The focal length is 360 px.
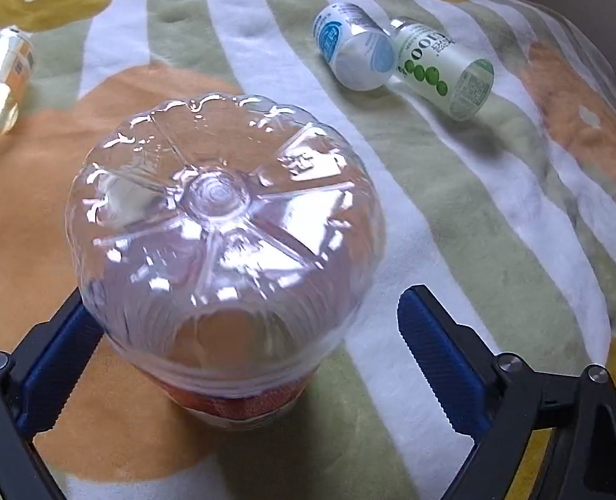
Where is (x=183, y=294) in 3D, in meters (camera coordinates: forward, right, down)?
(0.069, -0.025, 0.009)

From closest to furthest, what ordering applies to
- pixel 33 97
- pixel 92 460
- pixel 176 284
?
pixel 176 284
pixel 92 460
pixel 33 97

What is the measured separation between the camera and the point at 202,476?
11.7 centimetres

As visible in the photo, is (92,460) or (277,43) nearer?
(92,460)

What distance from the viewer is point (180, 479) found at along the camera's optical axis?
0.12m

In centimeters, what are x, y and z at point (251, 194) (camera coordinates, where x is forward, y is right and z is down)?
(8.2, -1.3, -1.3)

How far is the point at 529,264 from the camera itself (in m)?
0.20

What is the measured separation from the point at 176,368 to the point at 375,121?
0.23 metres

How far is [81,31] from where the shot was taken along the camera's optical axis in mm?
258

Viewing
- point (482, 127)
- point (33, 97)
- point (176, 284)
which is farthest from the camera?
point (482, 127)

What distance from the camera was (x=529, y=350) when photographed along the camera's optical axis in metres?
0.17

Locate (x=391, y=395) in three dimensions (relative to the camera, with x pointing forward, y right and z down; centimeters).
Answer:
(14.7, 3.7, 6.4)

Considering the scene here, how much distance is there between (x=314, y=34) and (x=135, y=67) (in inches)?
6.34

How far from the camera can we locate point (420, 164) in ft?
0.76

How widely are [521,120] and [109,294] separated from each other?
1.210ft

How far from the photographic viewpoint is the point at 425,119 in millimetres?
267

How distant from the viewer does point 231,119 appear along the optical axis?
9.5 centimetres

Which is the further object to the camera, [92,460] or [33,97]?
[33,97]

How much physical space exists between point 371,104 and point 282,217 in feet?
0.71

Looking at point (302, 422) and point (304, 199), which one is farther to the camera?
point (302, 422)

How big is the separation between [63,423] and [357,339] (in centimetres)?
13.3

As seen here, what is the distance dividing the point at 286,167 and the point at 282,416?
101 mm

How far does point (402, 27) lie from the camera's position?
10.72 inches
